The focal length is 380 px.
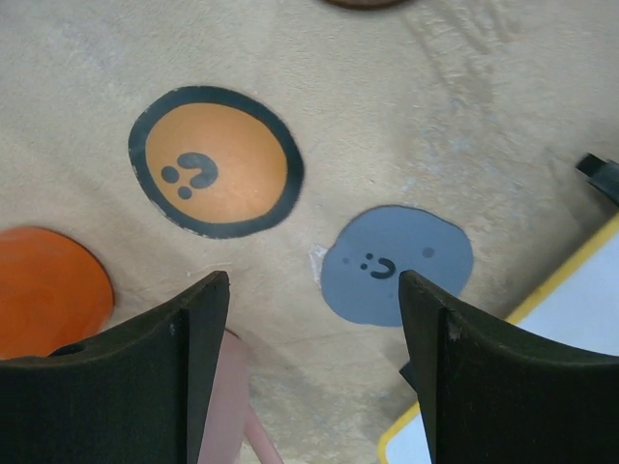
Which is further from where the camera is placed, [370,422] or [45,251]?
[370,422]

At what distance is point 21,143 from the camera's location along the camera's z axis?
0.20 metres

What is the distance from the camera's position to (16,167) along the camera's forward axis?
20.7 centimetres

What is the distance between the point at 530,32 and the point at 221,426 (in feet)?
0.80

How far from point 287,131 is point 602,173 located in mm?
148

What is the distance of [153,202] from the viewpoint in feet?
0.70

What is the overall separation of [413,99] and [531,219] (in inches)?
3.78

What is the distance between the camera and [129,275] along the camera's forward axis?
236 millimetres

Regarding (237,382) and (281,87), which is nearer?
(281,87)

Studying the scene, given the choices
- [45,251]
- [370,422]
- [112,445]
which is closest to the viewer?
[112,445]

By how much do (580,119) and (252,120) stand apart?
163mm

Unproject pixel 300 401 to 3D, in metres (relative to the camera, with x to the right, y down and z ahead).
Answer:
(-0.012, 0.122, 0.280)

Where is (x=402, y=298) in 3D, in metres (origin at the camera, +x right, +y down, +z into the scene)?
(0.033, 0.023, 0.144)

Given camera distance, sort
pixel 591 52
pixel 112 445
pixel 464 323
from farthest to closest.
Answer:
pixel 591 52
pixel 464 323
pixel 112 445

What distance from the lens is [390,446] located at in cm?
25.7

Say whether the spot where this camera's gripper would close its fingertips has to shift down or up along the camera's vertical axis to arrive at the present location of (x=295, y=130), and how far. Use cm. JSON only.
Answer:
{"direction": "up", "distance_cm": 7.0}

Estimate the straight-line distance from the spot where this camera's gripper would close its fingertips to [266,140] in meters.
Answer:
0.08

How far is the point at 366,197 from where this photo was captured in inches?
8.19

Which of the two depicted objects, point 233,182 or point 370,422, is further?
point 370,422

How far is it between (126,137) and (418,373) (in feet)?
0.59

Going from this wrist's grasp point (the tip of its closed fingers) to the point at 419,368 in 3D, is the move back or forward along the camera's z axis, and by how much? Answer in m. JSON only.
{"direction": "back", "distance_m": 0.029}

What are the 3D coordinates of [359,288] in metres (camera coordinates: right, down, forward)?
(0.026, 0.031, 0.232)

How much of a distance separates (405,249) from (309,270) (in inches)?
2.29

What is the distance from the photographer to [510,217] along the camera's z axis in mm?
210

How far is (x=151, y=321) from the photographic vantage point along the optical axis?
94mm

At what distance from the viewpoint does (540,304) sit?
0.20 metres

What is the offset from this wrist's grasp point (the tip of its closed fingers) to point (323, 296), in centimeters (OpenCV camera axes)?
(0.6, 2.1, 8.7)
